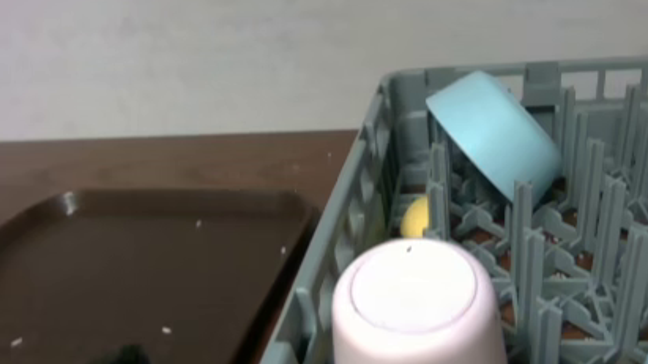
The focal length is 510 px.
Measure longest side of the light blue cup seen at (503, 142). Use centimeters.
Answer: Around 10.0 centimeters
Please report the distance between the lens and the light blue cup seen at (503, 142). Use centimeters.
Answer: Around 34.6 centimeters
